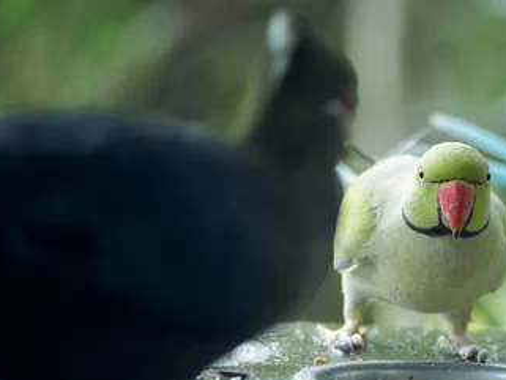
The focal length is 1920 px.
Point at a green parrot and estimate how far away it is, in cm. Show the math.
Pixel: (421, 243)
Endpoints: (350, 352), (472, 147)
Span in pixels = sqrt((472 - 350)^2 + (352 - 147)^2) = 239 px
Real span: about 11.5 cm
Depth = focal length * real span / span in pixels = 1920 * 11.5 / 239 = 92.4 cm
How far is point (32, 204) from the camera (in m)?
0.604
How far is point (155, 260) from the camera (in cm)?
61.1
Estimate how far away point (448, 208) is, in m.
0.900
